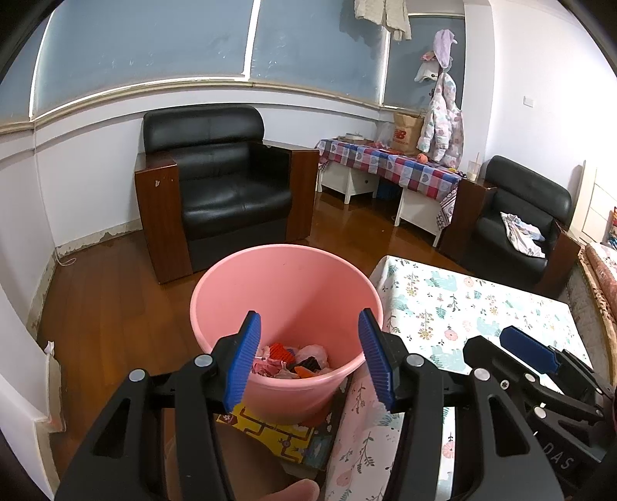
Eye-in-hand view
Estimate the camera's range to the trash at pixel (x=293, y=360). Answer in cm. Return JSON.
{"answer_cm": 39.7}
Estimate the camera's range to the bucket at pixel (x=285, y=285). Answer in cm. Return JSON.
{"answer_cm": 38.2}
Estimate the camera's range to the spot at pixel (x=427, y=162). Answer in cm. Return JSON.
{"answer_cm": 147.9}
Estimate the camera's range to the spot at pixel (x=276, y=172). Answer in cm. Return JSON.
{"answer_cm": 119.9}
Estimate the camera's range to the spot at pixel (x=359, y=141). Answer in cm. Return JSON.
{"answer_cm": 201.8}
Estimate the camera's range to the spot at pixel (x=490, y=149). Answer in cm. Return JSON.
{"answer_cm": 142.6}
